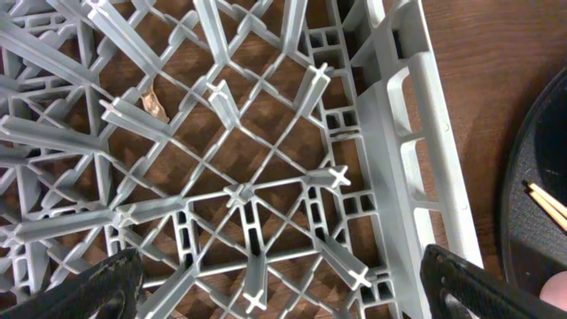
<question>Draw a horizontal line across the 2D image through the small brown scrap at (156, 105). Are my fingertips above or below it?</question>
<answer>The fingertips appear below the small brown scrap at (156, 105) in the 2D image.</answer>
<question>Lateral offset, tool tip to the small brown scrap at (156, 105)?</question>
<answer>The lateral shift required before the jaws line up with the small brown scrap at (156, 105) is 4.1 inches left.</answer>
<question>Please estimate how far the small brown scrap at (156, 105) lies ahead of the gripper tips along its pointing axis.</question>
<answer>The forward offset of the small brown scrap at (156, 105) from the gripper's fingertips along the gripper's axis is 6.3 inches.</answer>
